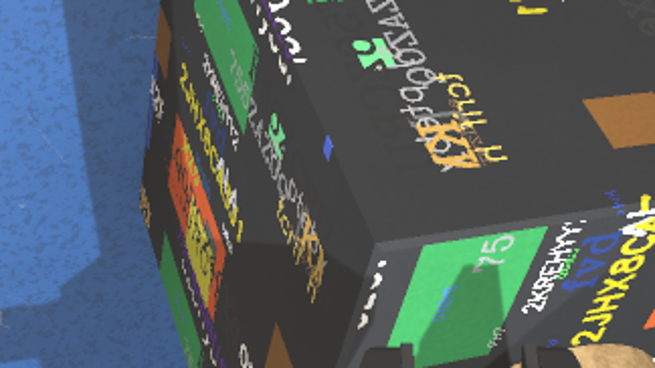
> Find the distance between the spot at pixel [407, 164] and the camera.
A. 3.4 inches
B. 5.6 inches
B
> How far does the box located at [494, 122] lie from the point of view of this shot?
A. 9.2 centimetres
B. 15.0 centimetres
B
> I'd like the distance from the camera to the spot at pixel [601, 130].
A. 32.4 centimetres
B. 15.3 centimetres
B
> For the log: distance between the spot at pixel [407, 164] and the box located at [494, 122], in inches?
0.6 inches
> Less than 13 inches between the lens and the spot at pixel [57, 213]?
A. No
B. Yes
B
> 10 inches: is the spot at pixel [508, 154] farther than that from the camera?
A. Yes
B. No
B
